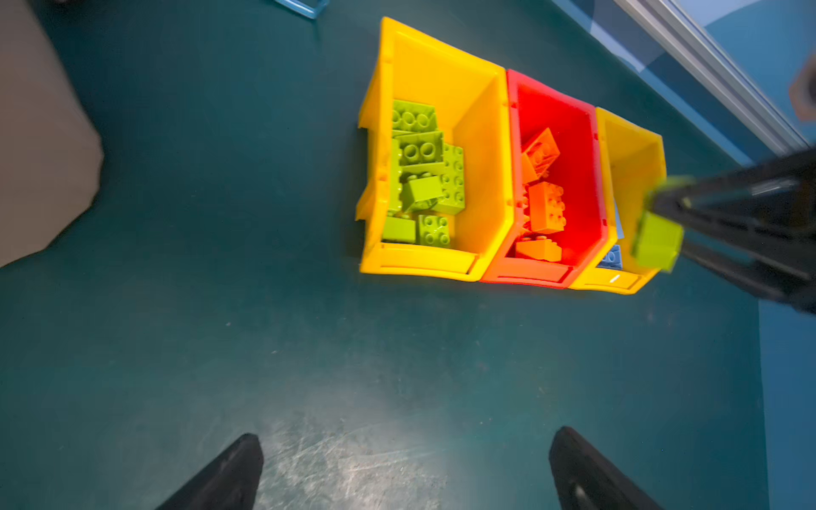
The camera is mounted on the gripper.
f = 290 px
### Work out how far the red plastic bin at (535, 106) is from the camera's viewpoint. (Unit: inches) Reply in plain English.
Close to 11.6 inches.

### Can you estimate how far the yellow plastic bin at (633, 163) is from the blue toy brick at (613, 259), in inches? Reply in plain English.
4.7 inches or so.

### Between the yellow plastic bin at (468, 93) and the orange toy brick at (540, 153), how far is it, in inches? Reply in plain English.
About 3.9 inches, straight-line.

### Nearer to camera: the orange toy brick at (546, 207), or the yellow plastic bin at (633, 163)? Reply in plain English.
The orange toy brick is nearer the lens.

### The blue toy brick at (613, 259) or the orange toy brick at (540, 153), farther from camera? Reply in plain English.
The blue toy brick is more distant.

